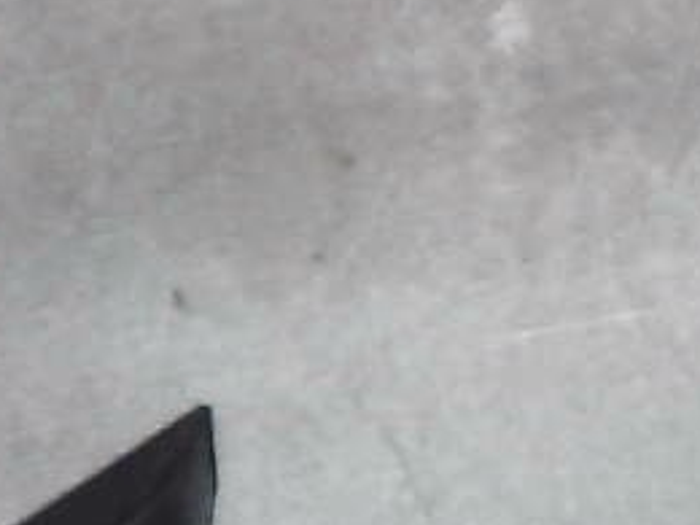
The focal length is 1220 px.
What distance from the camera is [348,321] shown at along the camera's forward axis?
25.2 cm

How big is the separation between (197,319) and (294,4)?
2.62 inches

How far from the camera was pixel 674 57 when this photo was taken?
242mm

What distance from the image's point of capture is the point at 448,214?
0.249 meters

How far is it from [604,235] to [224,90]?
8.3cm

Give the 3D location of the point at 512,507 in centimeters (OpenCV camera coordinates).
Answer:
(3.3, 4.9, 24.8)

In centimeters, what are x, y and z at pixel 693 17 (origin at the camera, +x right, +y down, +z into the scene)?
(7.0, -5.0, 24.1)

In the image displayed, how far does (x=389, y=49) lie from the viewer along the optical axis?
250 millimetres

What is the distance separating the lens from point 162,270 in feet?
0.842

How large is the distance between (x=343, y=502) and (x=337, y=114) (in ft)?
0.254

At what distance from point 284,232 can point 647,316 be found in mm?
76

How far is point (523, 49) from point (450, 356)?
64 millimetres

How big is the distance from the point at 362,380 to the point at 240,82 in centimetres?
6.5

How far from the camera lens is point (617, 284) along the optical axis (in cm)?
24.4

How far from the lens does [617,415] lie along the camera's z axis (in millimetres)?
245

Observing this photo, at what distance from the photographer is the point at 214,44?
254 millimetres

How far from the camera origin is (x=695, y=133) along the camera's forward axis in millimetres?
242

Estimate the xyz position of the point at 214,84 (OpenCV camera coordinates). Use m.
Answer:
(-0.027, -0.036, 0.255)
